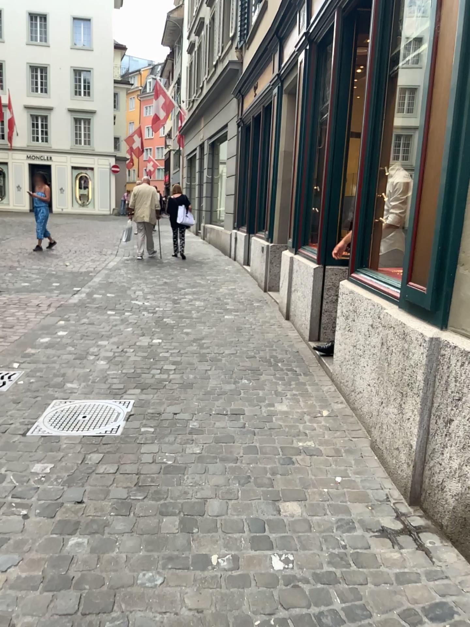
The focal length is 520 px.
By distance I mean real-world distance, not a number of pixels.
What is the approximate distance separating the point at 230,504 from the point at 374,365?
3.56 feet

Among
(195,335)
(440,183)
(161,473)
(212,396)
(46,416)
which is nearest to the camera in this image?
(440,183)

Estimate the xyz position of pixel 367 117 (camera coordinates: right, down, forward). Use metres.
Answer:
(0.86, -1.21, 3.37)

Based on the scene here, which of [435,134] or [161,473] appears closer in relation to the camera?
[435,134]

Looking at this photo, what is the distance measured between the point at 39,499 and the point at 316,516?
118 centimetres

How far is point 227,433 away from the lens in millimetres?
2951

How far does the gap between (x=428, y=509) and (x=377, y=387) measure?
705mm

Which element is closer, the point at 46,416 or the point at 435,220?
the point at 435,220

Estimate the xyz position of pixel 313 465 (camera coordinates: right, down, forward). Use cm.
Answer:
(40, 79, 262)

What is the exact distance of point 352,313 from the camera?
10.9ft

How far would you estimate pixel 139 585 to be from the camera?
178 centimetres

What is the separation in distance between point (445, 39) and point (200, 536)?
2207 mm

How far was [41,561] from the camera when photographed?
1.89 m

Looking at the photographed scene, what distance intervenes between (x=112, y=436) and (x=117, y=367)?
1.18 meters

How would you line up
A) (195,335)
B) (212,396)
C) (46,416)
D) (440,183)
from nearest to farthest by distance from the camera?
(440,183)
(46,416)
(212,396)
(195,335)

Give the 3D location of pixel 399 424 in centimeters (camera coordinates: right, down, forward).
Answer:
(76, 54, 243)

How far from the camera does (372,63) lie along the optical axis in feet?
10.8

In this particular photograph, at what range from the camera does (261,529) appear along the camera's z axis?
83.0 inches

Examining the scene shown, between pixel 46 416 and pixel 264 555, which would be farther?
pixel 46 416

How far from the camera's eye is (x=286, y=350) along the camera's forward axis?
4613mm

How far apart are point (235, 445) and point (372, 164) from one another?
1.97 metres

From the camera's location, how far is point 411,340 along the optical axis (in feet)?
7.56

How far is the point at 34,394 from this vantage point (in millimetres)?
3430
